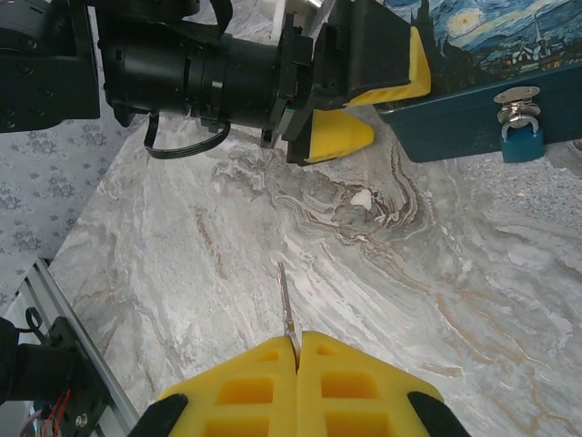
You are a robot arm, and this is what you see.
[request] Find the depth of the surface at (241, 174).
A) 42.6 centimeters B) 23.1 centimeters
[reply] A)
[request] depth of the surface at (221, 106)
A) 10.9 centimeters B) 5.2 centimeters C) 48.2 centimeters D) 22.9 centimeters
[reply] D)
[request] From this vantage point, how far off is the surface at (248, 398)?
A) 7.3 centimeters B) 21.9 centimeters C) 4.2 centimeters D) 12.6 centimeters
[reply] A)
